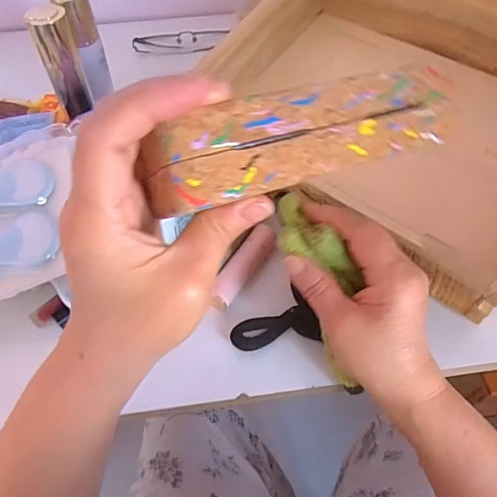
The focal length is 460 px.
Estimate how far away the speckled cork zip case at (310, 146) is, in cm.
20.8
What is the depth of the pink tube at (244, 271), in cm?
36.7
